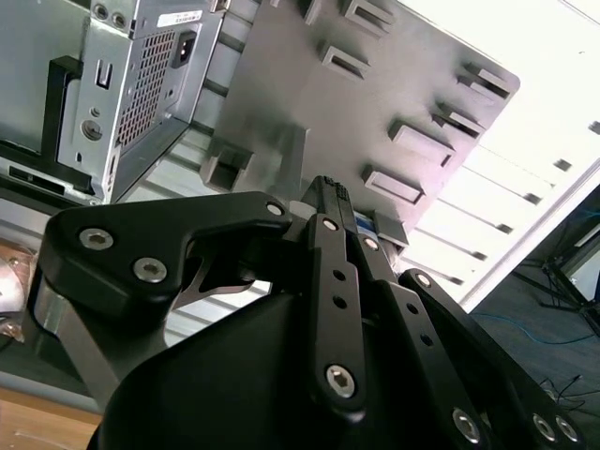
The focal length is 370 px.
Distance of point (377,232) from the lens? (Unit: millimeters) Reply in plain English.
The distance from the camera to point (377,232) is 343mm.
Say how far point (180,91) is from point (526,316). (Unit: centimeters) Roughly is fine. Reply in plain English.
Point (180,91) and point (526,316) sit about 166cm from each other.
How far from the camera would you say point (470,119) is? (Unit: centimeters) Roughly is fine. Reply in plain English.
Seen from the camera, point (470,119) lies at a depth of 30cm.
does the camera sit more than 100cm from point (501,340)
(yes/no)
yes
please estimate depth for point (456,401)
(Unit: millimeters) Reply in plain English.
Point (456,401) sits 70mm from the camera.
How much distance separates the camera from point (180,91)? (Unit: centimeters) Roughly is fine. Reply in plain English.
In camera coordinates, point (180,91) has a depth of 31cm.
